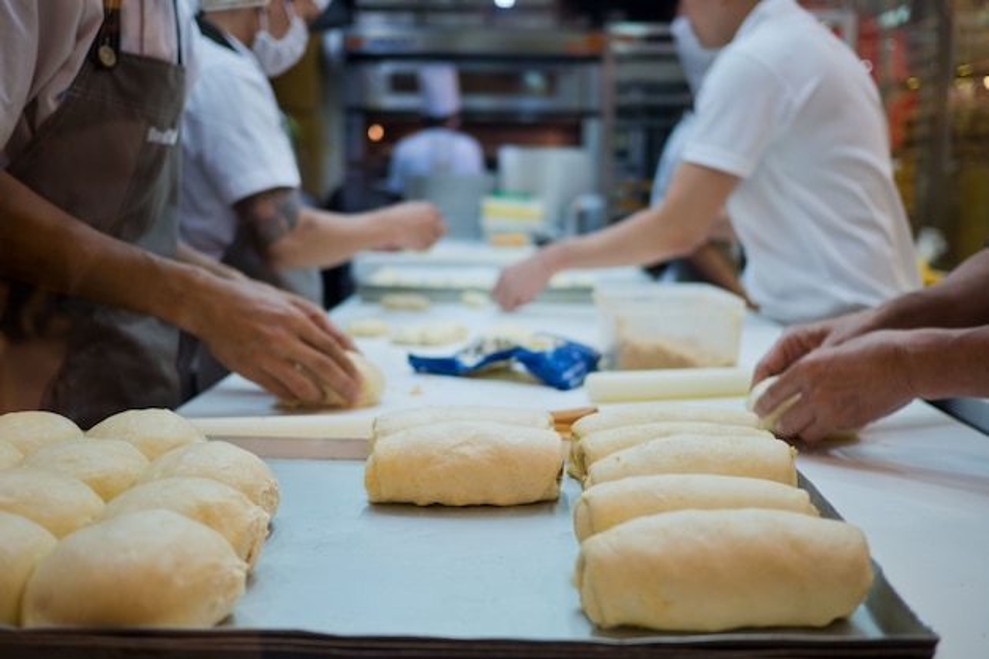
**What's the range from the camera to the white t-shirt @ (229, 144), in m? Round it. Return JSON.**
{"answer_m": 3.0}

